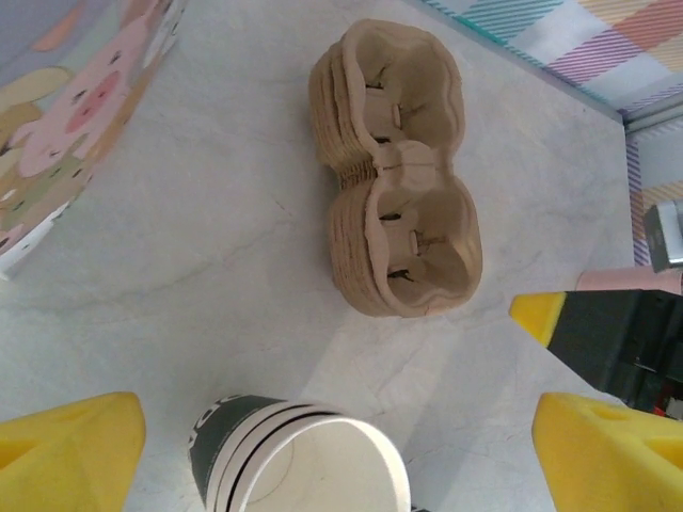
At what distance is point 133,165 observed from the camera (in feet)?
0.950

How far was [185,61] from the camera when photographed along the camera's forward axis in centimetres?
31.8

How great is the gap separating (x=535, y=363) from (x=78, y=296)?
1.528ft

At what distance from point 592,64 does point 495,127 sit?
0.237 m

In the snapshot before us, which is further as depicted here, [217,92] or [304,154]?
[304,154]

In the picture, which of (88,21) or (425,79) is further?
(425,79)

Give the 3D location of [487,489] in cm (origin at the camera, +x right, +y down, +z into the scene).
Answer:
(15.4, 23.6, 42.2)

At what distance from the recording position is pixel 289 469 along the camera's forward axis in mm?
278

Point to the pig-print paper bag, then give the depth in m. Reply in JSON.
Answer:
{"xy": [64, 117], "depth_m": 0.126}

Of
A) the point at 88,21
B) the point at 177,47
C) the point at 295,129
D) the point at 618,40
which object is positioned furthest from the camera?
the point at 618,40

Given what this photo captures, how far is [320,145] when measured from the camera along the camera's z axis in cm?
32.3

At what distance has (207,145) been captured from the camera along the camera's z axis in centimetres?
31.8

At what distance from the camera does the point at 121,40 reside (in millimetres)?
127

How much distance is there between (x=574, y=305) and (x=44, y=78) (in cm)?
25.9

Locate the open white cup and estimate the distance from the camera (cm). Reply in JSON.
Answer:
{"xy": [304, 469], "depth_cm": 26.7}

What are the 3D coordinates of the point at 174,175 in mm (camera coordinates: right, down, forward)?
(-117, -60, 303)

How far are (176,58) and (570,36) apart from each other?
50.7cm

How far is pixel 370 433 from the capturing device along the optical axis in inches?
7.86

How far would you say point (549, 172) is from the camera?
552 mm
